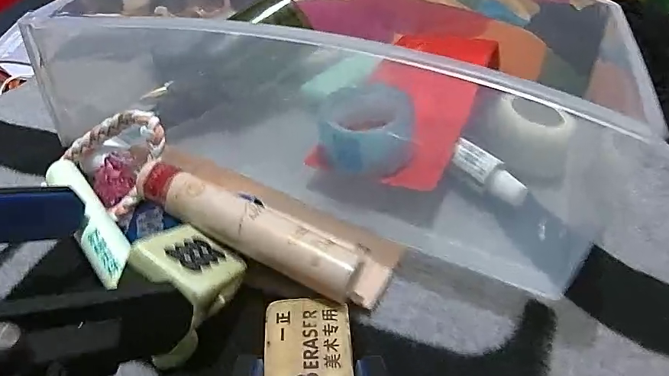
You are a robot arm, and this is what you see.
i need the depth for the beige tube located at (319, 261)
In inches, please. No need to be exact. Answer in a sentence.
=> The range from the camera to the beige tube located at (319, 261) is 5 inches.
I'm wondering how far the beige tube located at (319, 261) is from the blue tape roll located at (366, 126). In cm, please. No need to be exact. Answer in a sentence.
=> The blue tape roll located at (366, 126) and the beige tube located at (319, 261) are 4 centimeters apart.
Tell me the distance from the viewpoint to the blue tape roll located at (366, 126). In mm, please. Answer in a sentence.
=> The distance from the camera to the blue tape roll located at (366, 126) is 137 millimeters.
